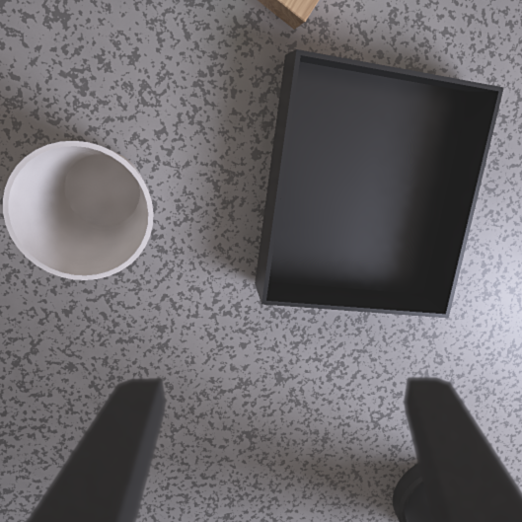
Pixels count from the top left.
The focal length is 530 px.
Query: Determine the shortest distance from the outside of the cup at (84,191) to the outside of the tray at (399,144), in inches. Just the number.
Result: 3.4
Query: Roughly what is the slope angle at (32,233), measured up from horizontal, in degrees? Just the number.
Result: 81
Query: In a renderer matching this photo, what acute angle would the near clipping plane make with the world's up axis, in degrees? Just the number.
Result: 72
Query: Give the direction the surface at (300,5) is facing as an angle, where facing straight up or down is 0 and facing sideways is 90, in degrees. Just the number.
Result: 0
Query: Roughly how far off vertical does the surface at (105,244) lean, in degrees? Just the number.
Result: 9
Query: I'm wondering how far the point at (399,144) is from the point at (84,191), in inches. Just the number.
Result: 9.8
